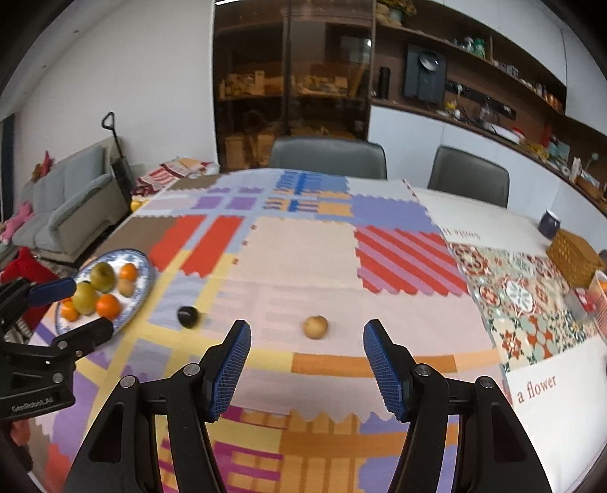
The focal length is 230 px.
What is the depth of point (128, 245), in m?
0.38
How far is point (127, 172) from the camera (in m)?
1.39
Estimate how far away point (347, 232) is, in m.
0.42
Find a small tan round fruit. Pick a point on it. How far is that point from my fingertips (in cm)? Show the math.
Where the fingertips would meet: at (309, 326), depth ~ 12.9 cm
Small tan round fruit: at (316, 327), depth ~ 24.1 cm
Ahead = object depth - fingertip depth = 24.1 - 12.9 = 11.2 cm
Right of the fingertips ~ 0.8 cm
Down from the fingertips ~ 3.3 cm
Straight-line distance = sqrt(ahead**2 + right**2 + down**2) = sqrt(11.2**2 + 0.8**2 + 3.3**2) = 11.7 cm
